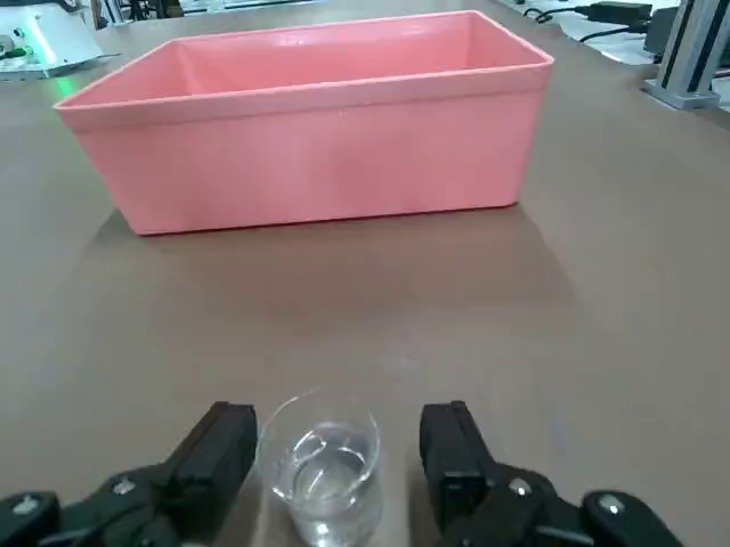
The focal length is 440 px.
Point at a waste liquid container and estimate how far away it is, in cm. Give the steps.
Position in the image: (309, 137)
Opposite edges: (79, 141), (541, 104)
Size in pixels = sqrt((541 - 79)^2 + (141 - 104)^2) = 463 px
Actual size: about 30.1 cm
Distance = focal length * actual size / size in pixels = 440 * 30.1 / 463 = 28.6 cm
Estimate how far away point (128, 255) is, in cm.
32.4
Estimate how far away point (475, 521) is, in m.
0.09
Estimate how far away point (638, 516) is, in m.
0.09
